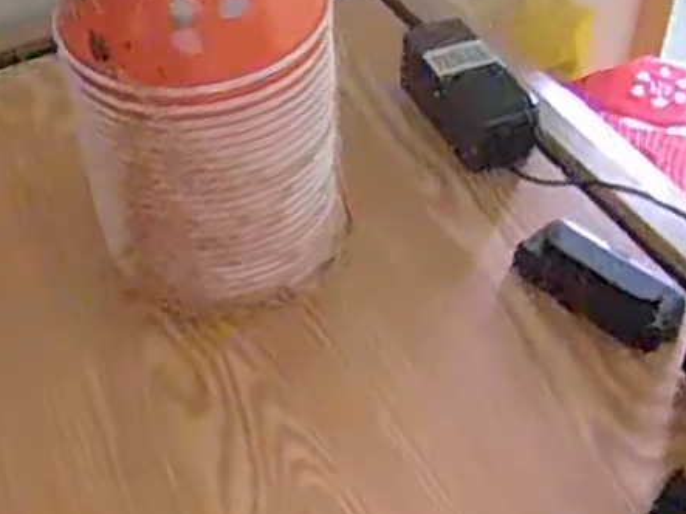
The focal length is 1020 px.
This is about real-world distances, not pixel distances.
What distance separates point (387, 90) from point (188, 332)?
283mm

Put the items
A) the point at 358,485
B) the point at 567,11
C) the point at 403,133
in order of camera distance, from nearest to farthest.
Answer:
1. the point at 358,485
2. the point at 403,133
3. the point at 567,11

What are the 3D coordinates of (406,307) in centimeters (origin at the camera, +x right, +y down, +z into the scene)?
(4.1, 3.3, 67.4)

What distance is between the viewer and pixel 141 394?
62.1 cm

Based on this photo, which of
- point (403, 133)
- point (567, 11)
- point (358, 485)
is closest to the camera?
point (358, 485)

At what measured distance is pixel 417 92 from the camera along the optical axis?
0.81 metres

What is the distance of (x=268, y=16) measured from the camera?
54.6cm

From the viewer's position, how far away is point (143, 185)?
1.940 feet

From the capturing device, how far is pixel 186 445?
0.59 meters

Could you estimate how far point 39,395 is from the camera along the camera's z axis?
629mm

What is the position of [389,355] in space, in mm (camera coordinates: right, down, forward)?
(29, 61, 647)

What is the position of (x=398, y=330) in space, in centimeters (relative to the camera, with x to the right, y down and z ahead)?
(3.6, 4.7, 66.2)

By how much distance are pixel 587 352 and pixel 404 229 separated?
0.509 ft

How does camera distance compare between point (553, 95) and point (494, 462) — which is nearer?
point (494, 462)

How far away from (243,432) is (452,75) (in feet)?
1.08

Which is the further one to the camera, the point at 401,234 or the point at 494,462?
the point at 401,234

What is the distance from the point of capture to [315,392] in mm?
622

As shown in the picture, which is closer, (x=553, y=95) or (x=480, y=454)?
(x=480, y=454)

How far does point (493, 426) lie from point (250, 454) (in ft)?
0.47

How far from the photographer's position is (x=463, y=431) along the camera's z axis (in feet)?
2.00

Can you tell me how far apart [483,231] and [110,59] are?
29.7 cm

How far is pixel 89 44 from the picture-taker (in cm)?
54.0

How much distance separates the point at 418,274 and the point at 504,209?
8.1 centimetres
